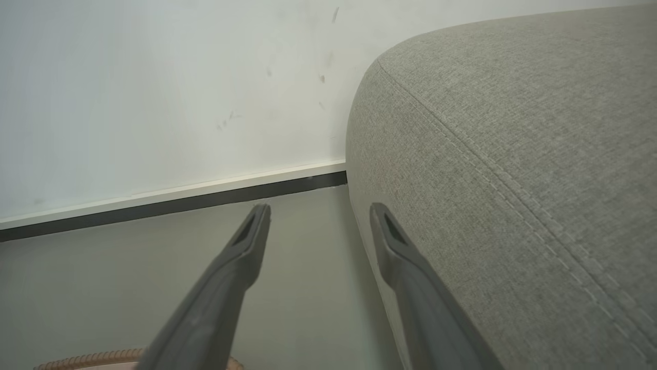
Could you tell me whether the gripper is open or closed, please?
It is open.
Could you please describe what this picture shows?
Two dark gripper fingers reach over a smooth grey floor, with a rounded piece of grey upholstered furniture on the right and a pale, slightly marked wall behind.
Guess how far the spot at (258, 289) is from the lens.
43.0 cm
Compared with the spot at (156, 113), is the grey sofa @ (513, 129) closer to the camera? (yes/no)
Yes
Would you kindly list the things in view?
I can see two gripper fingers, grey upholstered furniture, a pale wall, a grey floor, and part of a pinkish item with a brown edge.
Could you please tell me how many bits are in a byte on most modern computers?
Eight bits.
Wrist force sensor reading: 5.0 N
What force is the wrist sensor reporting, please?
The wrist sensor is reporting a force of 5.0 N.
